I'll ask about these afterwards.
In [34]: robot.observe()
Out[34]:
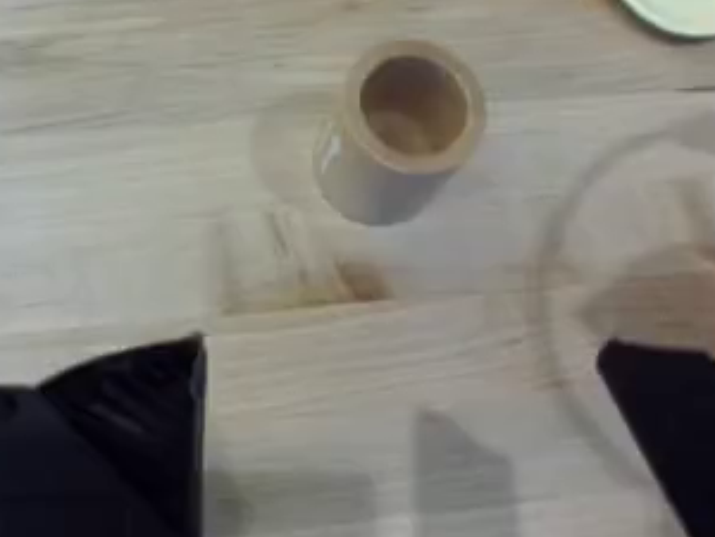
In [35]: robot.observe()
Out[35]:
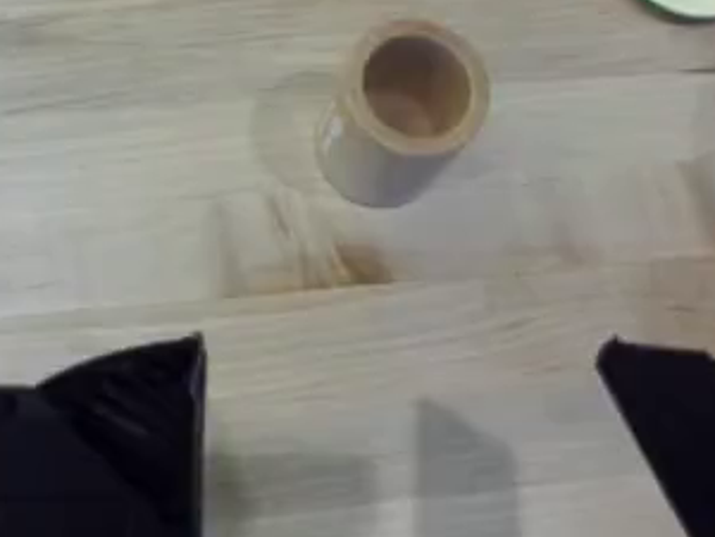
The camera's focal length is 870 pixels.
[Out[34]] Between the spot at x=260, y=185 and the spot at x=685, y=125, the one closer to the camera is the spot at x=260, y=185.
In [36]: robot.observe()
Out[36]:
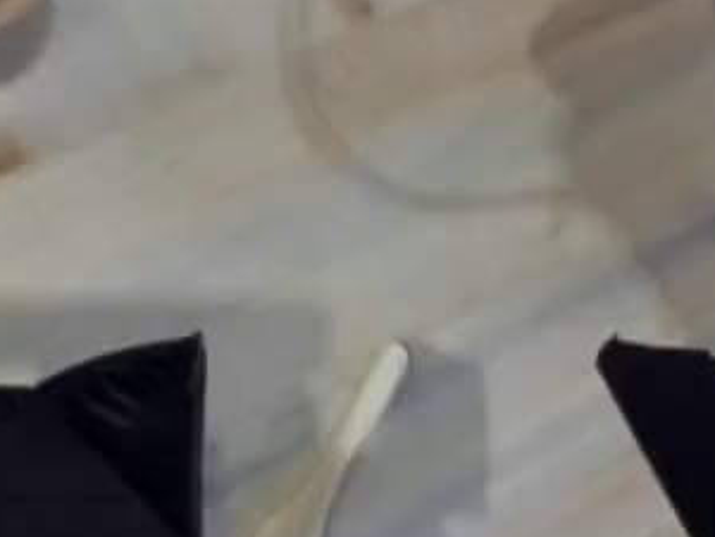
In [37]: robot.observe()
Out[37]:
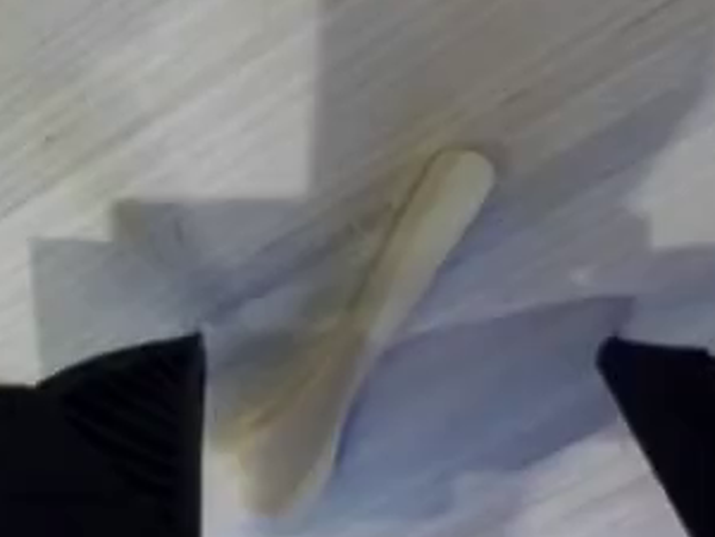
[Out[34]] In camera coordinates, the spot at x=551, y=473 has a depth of 38.1 centimeters.
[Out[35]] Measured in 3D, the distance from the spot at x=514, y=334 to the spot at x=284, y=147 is 12.9 centimeters.
